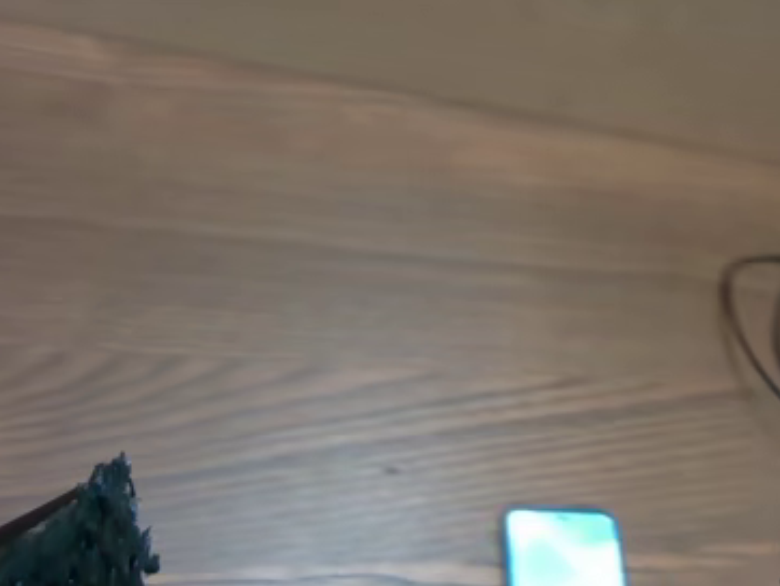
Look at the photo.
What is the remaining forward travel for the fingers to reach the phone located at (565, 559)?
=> 0.230 m.
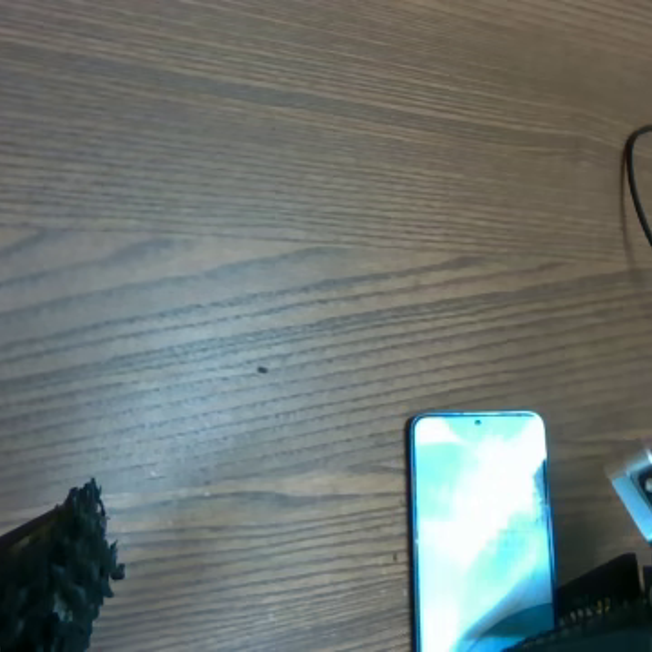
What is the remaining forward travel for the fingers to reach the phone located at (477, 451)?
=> 0.197 m.
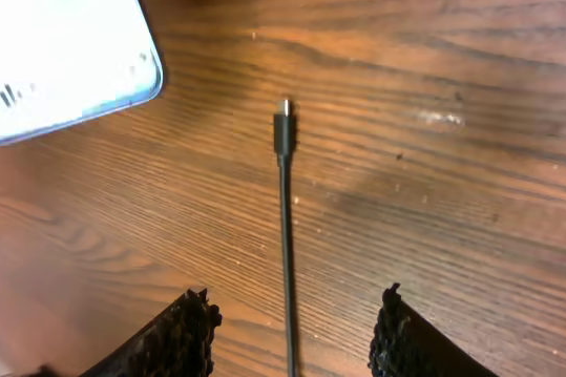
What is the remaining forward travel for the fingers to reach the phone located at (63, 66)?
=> 0.046 m.
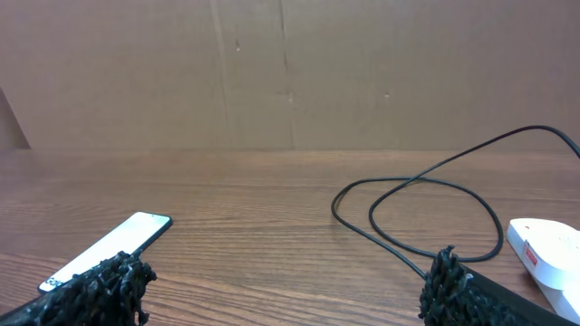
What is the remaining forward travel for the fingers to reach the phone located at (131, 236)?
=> 0.259 m.
